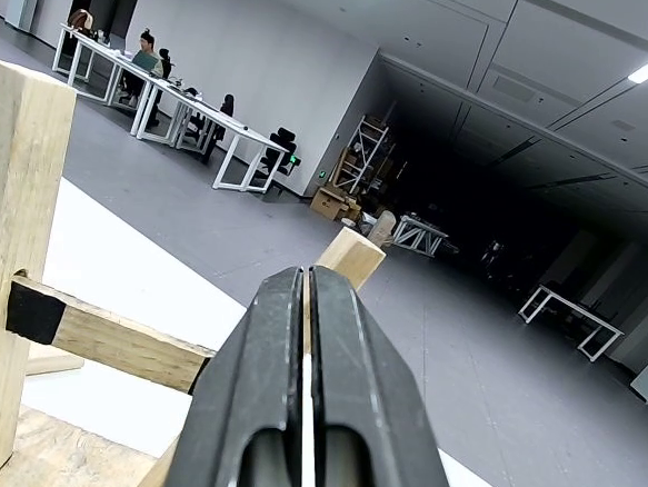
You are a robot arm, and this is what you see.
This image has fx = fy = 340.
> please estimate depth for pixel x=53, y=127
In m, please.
It's about 0.116 m away.
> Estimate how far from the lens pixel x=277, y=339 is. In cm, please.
Around 6.3 cm.
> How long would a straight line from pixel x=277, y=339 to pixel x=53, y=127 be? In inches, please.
Roughly 4.6 in in a straight line.
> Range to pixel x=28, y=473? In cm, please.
Maybe 16.5 cm.
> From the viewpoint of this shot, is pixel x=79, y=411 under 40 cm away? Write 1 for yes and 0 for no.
1
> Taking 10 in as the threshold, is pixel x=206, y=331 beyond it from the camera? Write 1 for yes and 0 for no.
1
